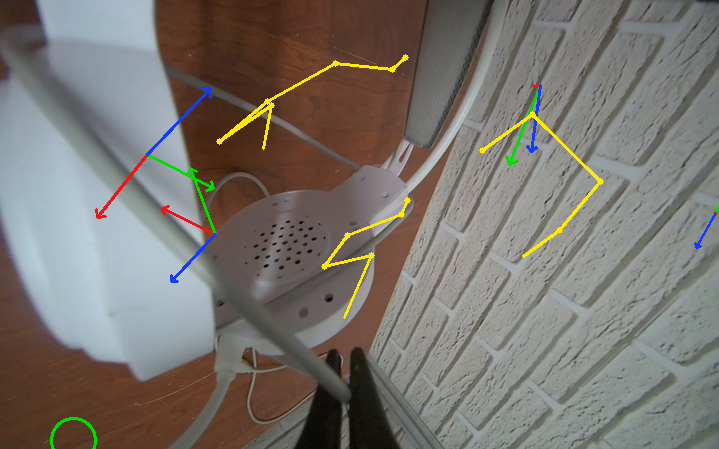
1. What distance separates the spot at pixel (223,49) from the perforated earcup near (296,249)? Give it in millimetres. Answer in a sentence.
I get 133 millimetres.
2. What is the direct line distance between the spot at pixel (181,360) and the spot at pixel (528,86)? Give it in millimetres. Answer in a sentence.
My estimate is 480 millimetres.
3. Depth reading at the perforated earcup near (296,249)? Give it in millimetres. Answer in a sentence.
I'd estimate 139 millimetres.
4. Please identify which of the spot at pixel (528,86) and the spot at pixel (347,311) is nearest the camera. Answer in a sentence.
It's the spot at pixel (347,311).
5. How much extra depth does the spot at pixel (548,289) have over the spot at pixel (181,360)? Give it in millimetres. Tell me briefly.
Roughly 309 millimetres farther from the camera.
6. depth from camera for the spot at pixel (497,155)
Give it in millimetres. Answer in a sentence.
That's 405 millimetres.
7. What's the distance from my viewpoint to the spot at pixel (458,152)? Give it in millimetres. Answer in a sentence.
It's roughly 447 millimetres from the lens.
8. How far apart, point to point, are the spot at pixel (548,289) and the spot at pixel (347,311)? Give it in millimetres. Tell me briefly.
Straight line: 406 millimetres.
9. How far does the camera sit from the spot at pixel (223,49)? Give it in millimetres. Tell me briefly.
About 166 millimetres from the camera.
